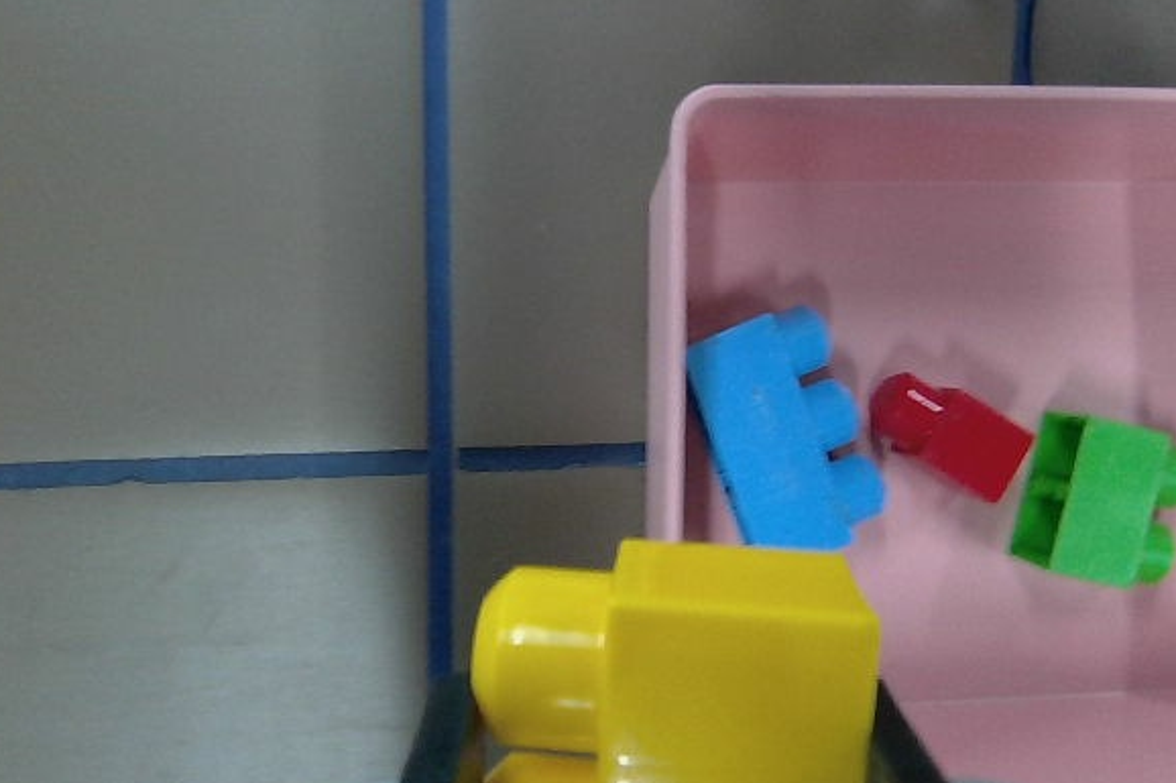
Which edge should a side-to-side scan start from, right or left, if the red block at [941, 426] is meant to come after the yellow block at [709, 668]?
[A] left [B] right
[A] left
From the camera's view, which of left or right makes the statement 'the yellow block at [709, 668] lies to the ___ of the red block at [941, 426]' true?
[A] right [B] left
[B] left
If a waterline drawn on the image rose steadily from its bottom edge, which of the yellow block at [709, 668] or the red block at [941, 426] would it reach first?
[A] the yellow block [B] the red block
[A] the yellow block
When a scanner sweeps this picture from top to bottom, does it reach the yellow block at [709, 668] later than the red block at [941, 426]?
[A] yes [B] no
[A] yes
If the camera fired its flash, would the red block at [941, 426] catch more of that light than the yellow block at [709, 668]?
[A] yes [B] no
[B] no
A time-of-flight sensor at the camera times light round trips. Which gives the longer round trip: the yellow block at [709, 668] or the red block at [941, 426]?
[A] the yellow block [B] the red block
[B] the red block
